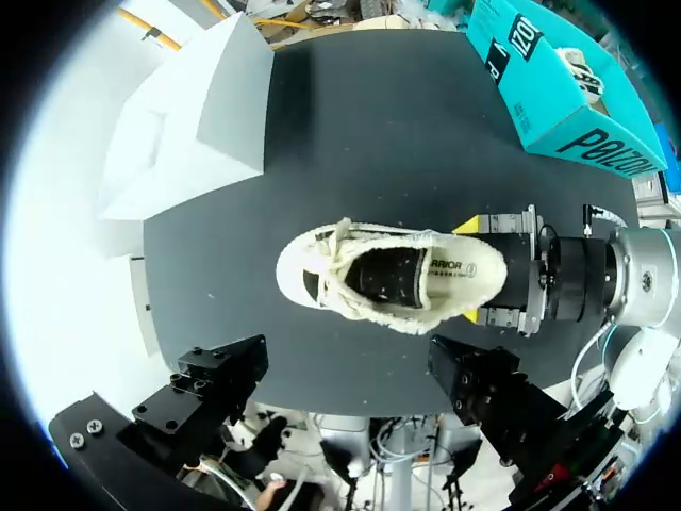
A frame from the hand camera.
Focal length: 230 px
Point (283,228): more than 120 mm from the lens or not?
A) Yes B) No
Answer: A
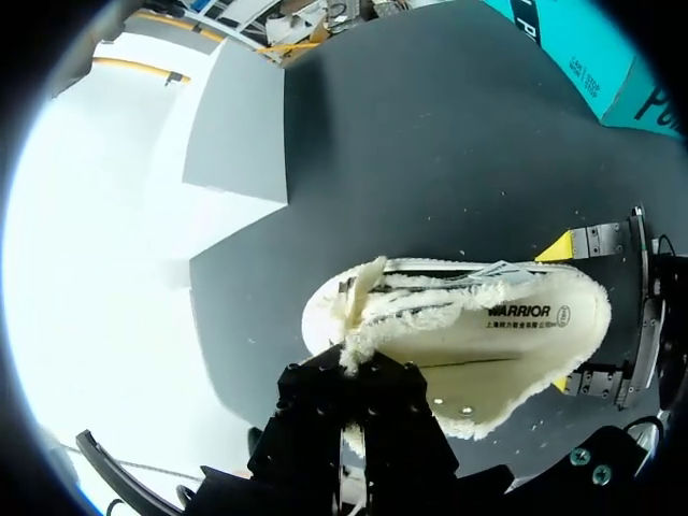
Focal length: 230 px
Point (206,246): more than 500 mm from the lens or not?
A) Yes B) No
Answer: B
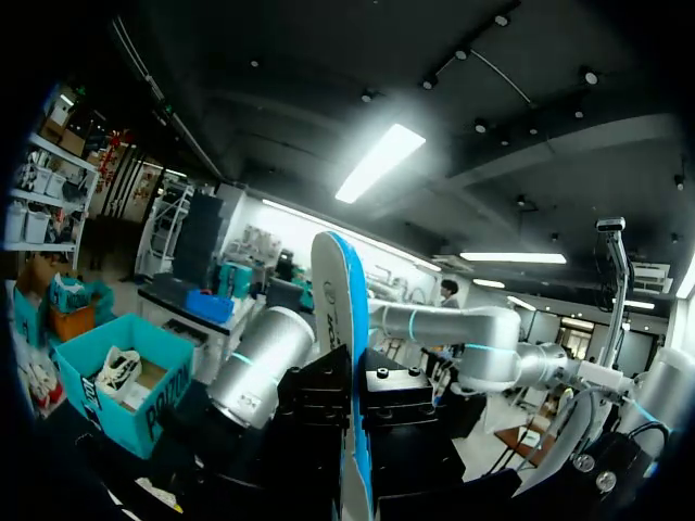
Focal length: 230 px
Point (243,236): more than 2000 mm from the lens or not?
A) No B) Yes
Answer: B
